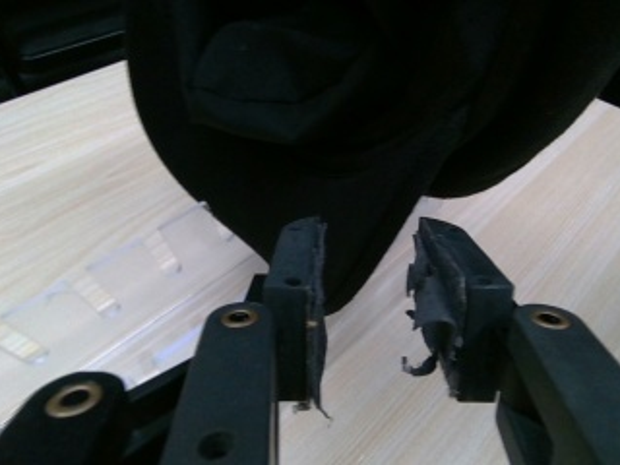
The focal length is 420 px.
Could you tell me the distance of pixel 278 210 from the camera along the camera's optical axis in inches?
7.69

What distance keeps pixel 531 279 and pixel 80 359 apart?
0.286 metres

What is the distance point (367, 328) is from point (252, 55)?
0.179 m

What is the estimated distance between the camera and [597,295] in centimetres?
27.3

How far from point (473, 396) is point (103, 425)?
0.214ft

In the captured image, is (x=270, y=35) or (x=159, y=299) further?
(x=159, y=299)

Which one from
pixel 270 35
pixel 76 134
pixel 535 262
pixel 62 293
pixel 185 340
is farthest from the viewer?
pixel 76 134

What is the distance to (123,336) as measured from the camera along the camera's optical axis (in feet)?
0.829

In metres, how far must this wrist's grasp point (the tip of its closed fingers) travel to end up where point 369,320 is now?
0.165

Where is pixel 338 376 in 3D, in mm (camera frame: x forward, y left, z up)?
(246, -17, -85)

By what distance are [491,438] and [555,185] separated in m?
0.224

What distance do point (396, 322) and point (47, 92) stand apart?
416 mm

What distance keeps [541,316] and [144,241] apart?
199 mm

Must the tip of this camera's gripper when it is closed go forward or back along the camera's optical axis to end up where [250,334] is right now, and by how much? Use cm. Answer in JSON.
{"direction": "back", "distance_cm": 4.5}

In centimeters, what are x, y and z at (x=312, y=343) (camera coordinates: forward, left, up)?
(7.7, -0.1, -2.0)

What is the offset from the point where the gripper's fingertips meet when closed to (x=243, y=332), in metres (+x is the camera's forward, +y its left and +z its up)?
(-0.044, 0.027, -0.009)

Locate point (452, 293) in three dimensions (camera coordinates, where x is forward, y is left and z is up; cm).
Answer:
(8.5, -2.9, -1.3)

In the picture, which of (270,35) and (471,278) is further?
(270,35)

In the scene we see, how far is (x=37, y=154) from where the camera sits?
0.377 m

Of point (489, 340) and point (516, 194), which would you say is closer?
point (489, 340)

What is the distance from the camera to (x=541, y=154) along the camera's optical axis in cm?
36.8

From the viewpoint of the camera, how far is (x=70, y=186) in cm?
35.0

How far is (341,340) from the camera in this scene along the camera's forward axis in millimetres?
260

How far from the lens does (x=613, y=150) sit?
0.371 m

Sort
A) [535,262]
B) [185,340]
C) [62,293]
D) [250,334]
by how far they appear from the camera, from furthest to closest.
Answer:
[535,262] → [185,340] → [62,293] → [250,334]

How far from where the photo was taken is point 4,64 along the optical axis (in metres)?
1.012

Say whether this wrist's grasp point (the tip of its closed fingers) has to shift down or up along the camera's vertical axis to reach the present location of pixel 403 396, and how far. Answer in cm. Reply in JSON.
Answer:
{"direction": "down", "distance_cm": 8.6}
